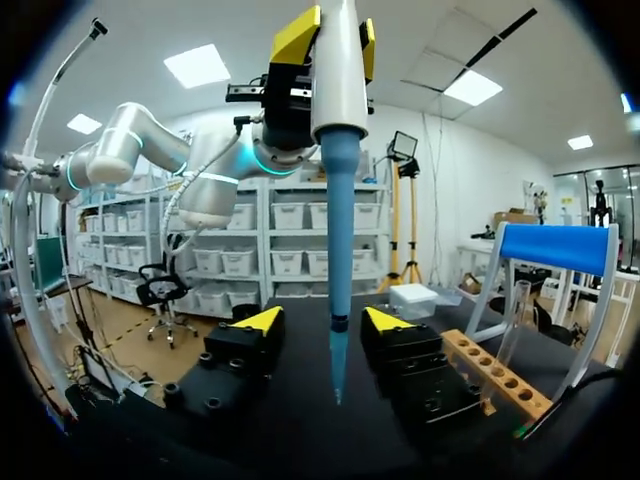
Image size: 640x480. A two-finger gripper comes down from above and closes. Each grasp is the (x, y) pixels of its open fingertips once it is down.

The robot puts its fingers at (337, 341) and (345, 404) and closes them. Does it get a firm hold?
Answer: Yes

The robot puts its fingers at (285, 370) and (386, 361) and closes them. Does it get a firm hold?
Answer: Yes

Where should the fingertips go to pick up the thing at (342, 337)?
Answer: [[304, 364], [371, 363]]

